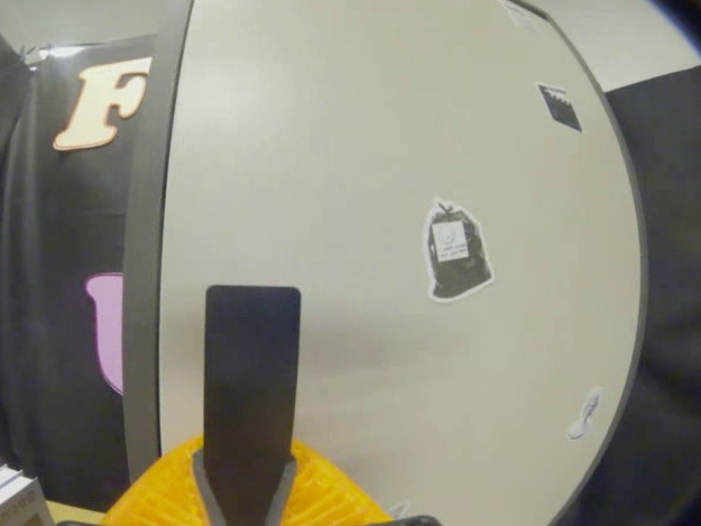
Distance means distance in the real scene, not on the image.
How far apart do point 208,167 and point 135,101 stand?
2.340 ft

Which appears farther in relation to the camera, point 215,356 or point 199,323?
point 199,323

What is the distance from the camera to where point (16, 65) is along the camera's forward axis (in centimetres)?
50.9

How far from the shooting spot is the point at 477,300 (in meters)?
0.194

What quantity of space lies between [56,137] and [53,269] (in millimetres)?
378

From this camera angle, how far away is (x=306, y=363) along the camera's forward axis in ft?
0.538

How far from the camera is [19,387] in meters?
0.497

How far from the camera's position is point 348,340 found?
0.562ft

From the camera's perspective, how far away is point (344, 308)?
0.173 meters

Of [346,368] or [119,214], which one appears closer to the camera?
[346,368]

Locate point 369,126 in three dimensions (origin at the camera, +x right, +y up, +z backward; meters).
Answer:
(0.015, 0.087, -0.195)

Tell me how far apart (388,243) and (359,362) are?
0.223 ft

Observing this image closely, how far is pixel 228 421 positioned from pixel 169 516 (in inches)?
1.70

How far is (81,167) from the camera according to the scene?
2.003ft

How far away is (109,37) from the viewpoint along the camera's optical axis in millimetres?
673

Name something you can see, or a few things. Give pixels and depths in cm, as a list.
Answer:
- pale shoe cabinet door (396, 237): 18.7 cm

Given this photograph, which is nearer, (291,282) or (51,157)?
(291,282)

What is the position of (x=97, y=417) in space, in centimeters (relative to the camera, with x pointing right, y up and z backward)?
(-48.2, -35.8, -53.8)
